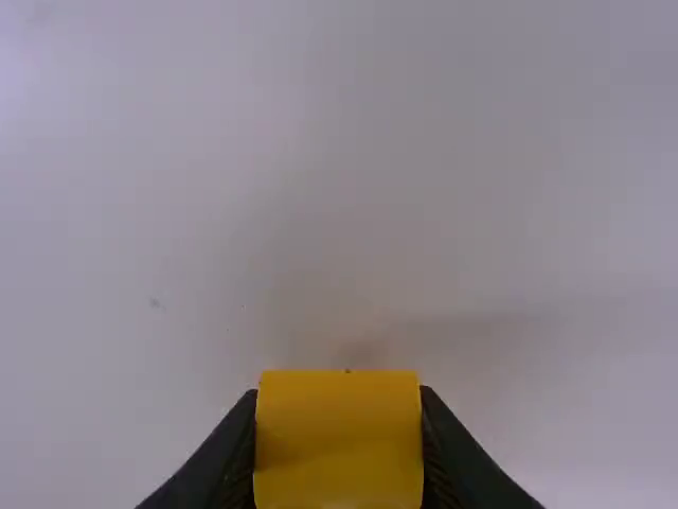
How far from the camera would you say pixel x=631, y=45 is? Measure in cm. The depth is 8.0 centimetres.
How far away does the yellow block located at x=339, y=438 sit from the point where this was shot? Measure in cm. It's 7.8 centimetres away.
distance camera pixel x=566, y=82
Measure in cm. That's 8.3 centimetres.
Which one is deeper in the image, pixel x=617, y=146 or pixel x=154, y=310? Pixel x=154, y=310 is the more distant one.
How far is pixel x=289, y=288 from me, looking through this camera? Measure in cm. I'd say 10.5 centimetres.
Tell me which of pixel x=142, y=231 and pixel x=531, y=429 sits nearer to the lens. Pretty sure it's pixel x=142, y=231.
